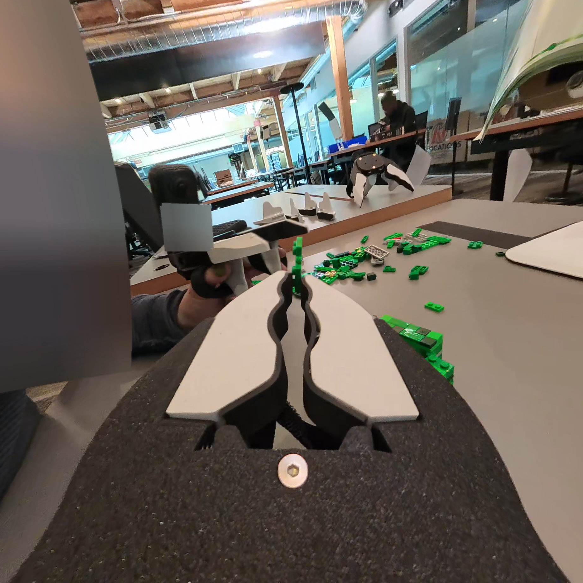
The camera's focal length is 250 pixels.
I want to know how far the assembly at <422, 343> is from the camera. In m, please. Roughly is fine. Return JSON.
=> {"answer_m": 0.17}
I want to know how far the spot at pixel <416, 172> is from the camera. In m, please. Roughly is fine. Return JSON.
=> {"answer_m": 3.00}
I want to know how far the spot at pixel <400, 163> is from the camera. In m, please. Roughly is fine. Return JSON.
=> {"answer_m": 3.06}
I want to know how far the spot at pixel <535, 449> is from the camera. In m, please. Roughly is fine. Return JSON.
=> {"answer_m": 0.13}
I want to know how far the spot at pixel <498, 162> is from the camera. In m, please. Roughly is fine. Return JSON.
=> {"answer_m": 1.83}
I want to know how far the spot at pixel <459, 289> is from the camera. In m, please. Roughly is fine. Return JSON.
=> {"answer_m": 0.28}
